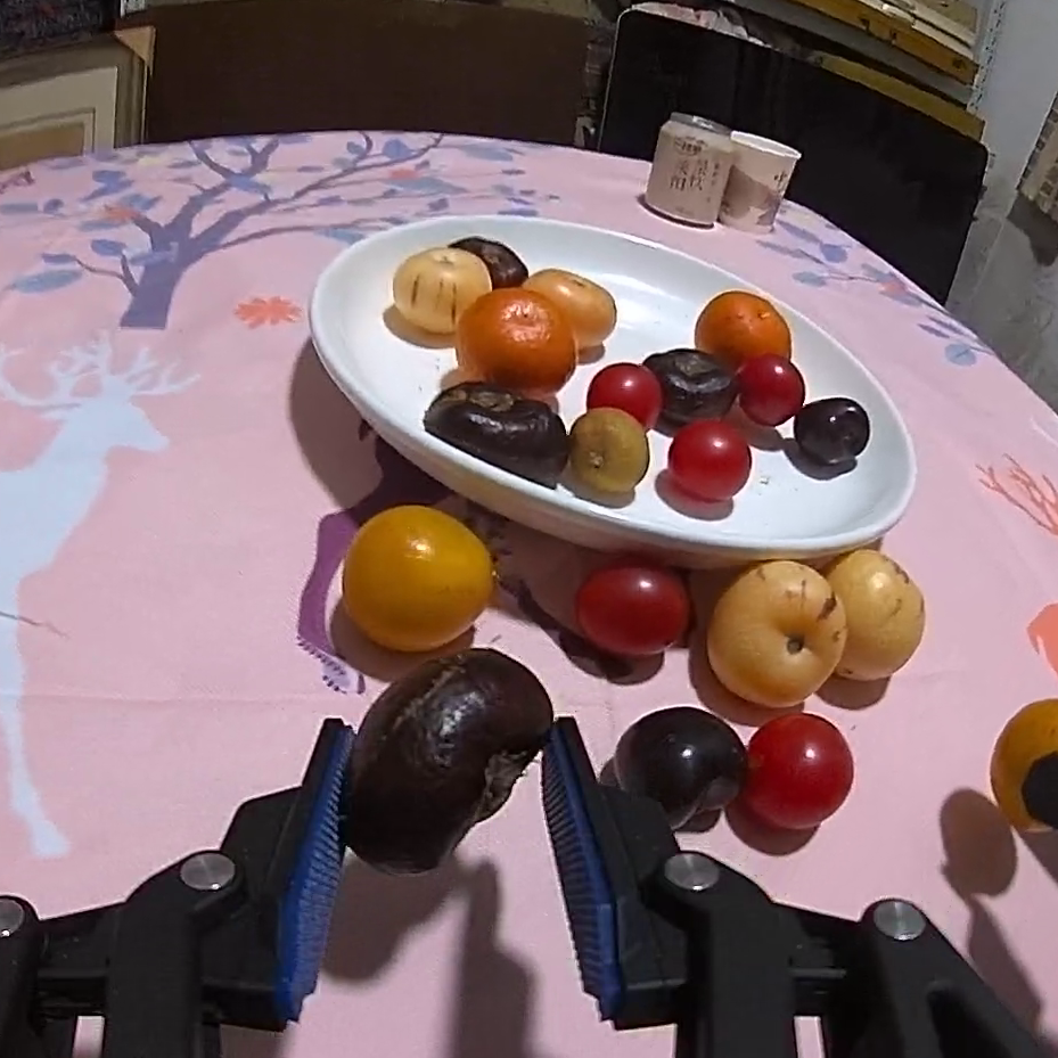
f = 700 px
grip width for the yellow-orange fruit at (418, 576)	4cm
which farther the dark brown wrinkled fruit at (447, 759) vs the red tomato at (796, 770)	The red tomato
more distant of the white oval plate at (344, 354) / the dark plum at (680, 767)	The white oval plate
